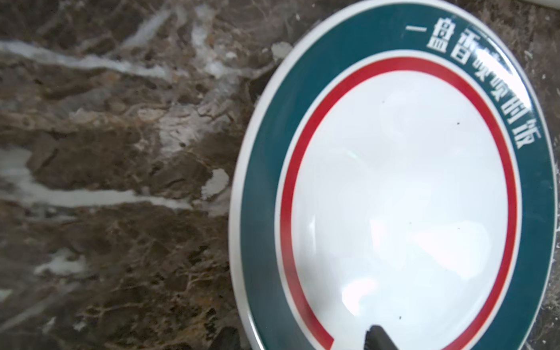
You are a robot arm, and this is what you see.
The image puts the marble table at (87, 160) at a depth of ten centimetres.
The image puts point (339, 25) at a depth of ten centimetres.
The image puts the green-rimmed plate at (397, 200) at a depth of twelve centimetres.
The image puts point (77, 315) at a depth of nine centimetres.
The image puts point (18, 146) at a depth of nine centimetres.
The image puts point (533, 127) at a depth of fourteen centimetres.
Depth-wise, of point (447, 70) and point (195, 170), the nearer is point (195, 170).
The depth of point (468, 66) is thirteen centimetres.
